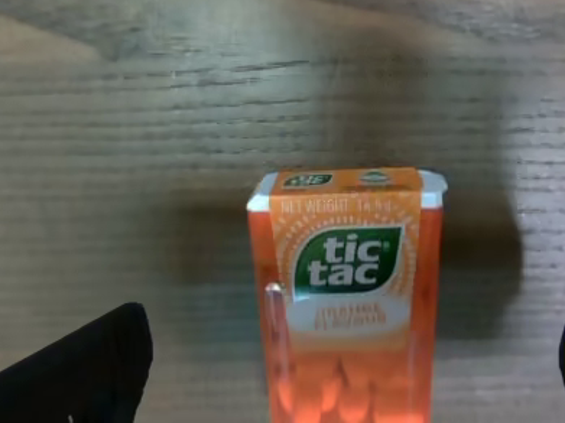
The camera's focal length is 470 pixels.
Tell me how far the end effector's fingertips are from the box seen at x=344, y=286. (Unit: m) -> roughly 0.012 m
